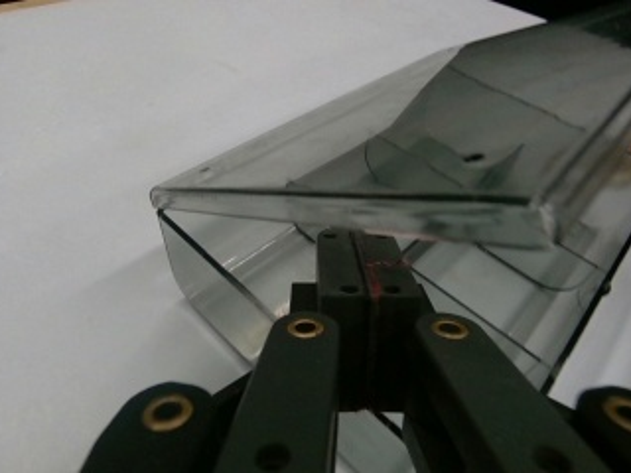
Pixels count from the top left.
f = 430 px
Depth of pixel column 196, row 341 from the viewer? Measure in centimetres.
around 15.9 cm
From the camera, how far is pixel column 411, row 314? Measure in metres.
around 0.078 m
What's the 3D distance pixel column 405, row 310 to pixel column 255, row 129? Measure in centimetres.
around 20.0 cm
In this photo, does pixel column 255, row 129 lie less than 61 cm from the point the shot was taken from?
yes
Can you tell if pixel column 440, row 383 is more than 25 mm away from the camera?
yes
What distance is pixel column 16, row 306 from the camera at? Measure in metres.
around 0.161 m
